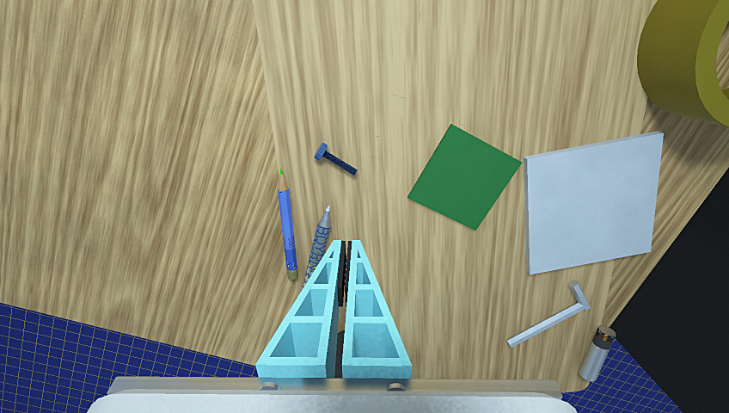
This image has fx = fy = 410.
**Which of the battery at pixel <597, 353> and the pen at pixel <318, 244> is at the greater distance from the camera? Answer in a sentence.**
Of the battery at pixel <597, 353> and the pen at pixel <318, 244>, the more distant from the viewpoint is the battery.

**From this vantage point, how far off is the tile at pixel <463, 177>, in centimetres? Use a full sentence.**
The camera's distance to the tile at pixel <463, 177> comes out to 29.3cm.

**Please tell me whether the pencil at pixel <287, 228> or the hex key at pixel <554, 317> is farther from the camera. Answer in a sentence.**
Comparing how far the pencil at pixel <287, 228> and the hex key at pixel <554, 317> are from the camera, the farther is the hex key.

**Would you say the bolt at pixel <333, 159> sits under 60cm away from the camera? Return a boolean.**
True

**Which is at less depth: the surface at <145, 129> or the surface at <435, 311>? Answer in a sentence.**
Depth-wise, of the surface at <145, 129> and the surface at <435, 311>, the nearer is the surface at <145, 129>.

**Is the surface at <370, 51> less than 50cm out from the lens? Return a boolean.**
True

